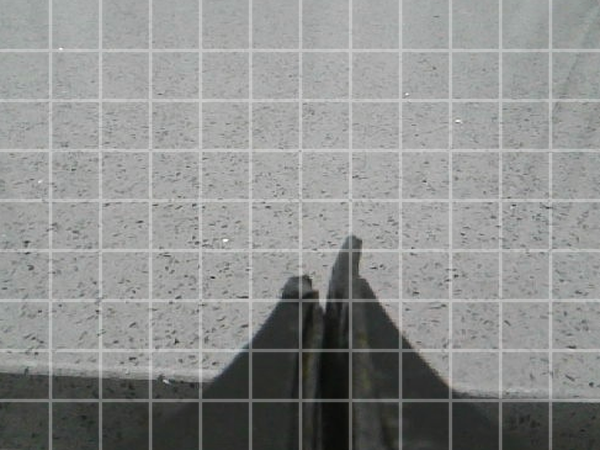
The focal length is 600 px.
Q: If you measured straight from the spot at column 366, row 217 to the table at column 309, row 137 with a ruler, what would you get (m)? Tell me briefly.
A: 0.085 meters or so.
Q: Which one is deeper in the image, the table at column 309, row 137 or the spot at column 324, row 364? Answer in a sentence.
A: That would be the table at column 309, row 137.
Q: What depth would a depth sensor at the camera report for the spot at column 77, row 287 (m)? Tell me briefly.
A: 0.225 meters, roughly.
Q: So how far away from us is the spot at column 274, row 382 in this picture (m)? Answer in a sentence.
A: The camera is 0.080 meters from the spot at column 274, row 382.
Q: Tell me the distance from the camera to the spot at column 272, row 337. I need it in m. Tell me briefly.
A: 0.095 meters.
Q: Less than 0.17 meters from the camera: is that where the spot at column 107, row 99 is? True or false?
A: False.
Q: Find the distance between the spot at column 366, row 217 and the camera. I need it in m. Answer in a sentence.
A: It's 0.266 meters away.
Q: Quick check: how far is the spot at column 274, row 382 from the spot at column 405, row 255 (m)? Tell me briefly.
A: 0.169 meters
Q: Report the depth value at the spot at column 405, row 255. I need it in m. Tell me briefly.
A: Somewhere near 0.243 meters.
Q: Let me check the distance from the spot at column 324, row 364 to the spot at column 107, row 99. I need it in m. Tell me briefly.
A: 0.306 meters
